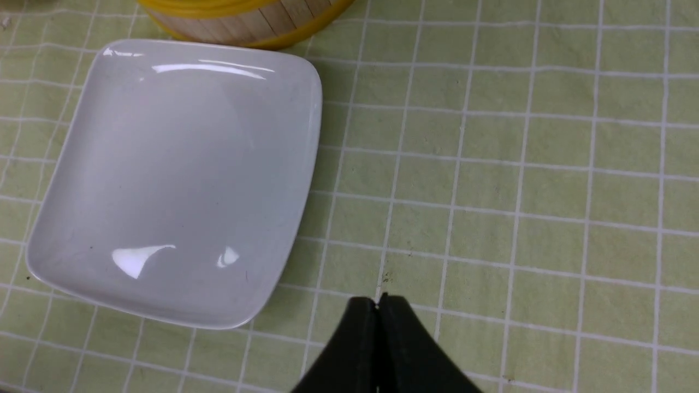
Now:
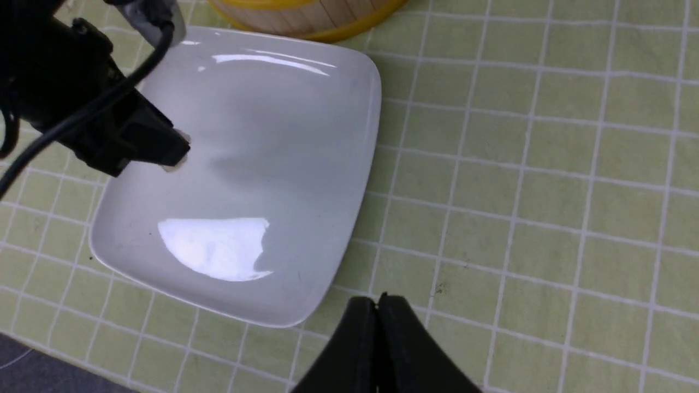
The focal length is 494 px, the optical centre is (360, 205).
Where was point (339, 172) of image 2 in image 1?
[284, 173]
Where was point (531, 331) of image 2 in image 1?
[475, 313]
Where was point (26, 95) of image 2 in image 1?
moved
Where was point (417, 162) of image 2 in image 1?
[359, 159]
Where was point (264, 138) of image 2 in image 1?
[208, 144]
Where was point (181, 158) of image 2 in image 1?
moved
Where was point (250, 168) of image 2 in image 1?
[195, 174]
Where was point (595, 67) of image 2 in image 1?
[519, 64]
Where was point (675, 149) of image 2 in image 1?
[595, 133]
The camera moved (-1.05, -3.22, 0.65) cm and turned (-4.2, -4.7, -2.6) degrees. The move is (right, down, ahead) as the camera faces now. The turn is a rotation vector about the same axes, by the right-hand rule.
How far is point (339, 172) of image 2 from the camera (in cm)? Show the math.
Same point in image 1: (284, 173)
Lens distortion: small
Without the rotation = (284, 173) rotated by (4.2, 4.7, 2.6) degrees = (327, 134)
Disparity in y = 134 - 172 = -38 px
Pixels from centre = 134 - 205 = -71 px
Depth = (focal length * move down - pixels from centre * move ahead) / disparity = (494 * (-3.22) - (-71) * 0.65) / (-38) = (-1590.68 - (-46.15)) / (-38) = -1544.53 / (-38) = 40.6 cm
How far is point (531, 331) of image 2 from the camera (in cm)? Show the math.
Same point in image 1: (475, 313)
Lens distortion: small
Without the rotation = (475, 313) rotated by (4.2, 4.7, 2.6) degrees = (512, 284)
Disparity in y = 284 - 331 = -47 px
Pixels from centre = 284 - 205 = 79 px
Depth = (focal length * move down - pixels from centre * move ahead) / disparity = (494 * (-3.22) - 79 * 0.65) / (-47) = (-1590.68 - 51.35) / (-47) = -1642.03 / (-47) = 34.9 cm
